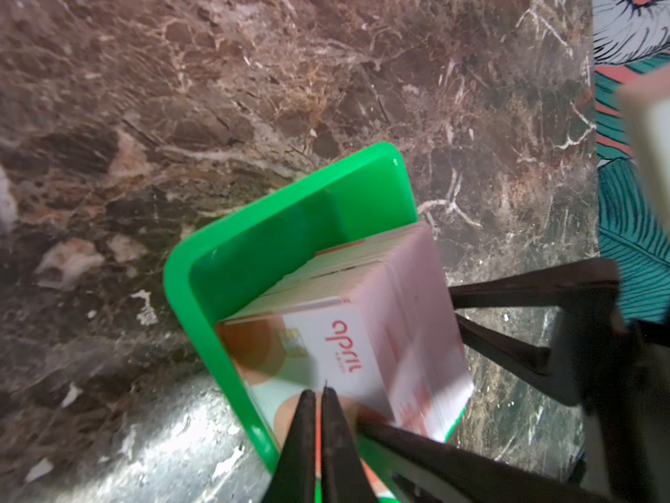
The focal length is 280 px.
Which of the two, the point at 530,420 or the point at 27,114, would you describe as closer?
the point at 27,114

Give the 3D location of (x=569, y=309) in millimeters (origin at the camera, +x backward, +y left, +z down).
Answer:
(-115, -90, 21)

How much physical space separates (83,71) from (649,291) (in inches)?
27.37

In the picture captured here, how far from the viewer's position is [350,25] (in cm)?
15.0

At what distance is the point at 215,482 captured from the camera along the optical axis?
0.368 ft

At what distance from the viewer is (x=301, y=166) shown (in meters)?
0.135

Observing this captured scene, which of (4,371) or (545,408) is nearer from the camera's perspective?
(4,371)

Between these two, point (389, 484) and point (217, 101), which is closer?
point (389, 484)

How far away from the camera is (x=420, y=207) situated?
0.622ft

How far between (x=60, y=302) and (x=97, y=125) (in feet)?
0.178

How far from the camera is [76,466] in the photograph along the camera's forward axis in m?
0.085

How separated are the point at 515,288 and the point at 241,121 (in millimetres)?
132

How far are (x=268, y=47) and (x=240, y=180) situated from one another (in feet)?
0.189

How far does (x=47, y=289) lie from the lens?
8.0 centimetres

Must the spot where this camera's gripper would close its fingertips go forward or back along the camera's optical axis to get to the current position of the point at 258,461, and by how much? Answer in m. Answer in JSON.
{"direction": "forward", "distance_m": 0.027}

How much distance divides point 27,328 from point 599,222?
0.688 meters

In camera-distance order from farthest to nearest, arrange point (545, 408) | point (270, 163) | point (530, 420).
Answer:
1. point (545, 408)
2. point (530, 420)
3. point (270, 163)

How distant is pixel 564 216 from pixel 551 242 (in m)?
0.051

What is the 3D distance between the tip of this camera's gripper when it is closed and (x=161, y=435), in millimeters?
59

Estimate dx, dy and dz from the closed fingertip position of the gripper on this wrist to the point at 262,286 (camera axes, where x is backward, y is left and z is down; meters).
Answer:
(-0.025, 0.025, -0.034)

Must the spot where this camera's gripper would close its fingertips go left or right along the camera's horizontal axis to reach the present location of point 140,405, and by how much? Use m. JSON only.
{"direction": "left", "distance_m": 0.062}

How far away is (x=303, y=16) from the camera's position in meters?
0.132

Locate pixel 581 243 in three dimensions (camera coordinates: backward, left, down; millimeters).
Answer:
(-401, -329, -11)

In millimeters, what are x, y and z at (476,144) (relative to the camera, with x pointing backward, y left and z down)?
(-234, -113, -81)

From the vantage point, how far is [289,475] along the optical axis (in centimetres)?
6.0

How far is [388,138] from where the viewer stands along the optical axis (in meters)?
0.170

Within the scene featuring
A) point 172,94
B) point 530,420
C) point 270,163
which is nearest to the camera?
point 172,94
